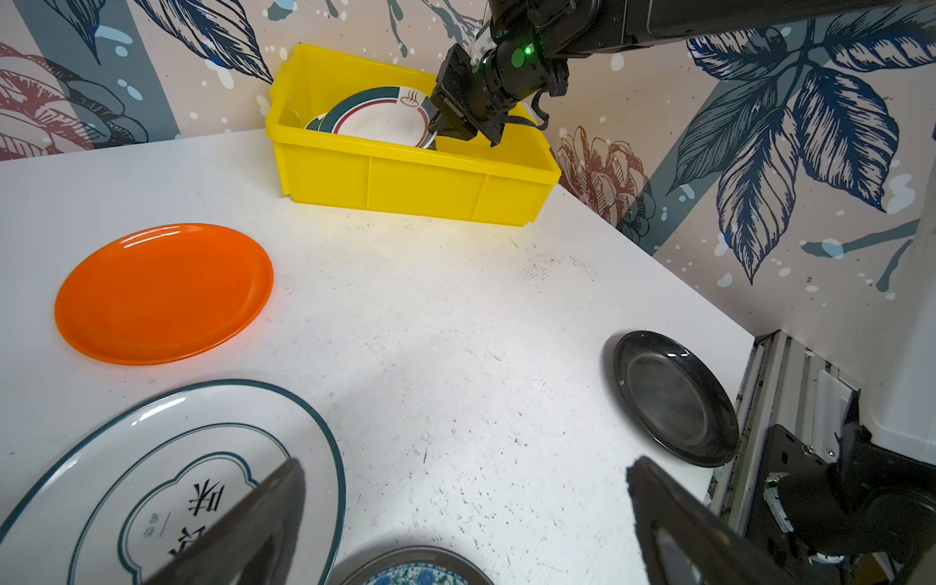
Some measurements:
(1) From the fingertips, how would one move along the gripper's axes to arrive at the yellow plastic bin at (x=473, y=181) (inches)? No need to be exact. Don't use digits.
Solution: right by zero inches, up by zero inches, forward by fifteen inches
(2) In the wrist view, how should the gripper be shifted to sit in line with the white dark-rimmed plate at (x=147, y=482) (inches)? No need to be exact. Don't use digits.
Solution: left by eight inches, down by five inches
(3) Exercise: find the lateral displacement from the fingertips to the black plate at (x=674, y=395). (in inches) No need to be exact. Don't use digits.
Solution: right by ten inches
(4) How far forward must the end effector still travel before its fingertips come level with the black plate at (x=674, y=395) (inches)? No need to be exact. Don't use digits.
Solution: nine inches
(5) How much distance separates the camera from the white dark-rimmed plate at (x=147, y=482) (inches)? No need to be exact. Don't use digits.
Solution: nine inches
